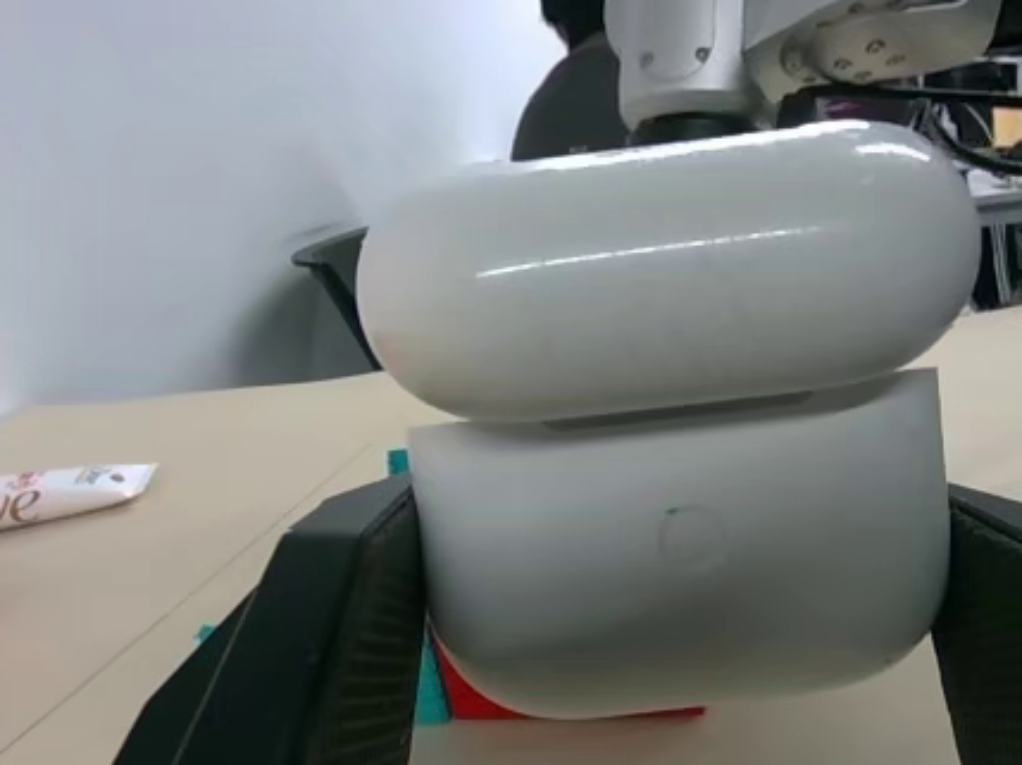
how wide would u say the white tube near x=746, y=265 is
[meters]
0.023 m
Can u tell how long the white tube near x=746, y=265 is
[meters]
0.054 m
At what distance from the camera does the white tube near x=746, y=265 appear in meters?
0.077 m
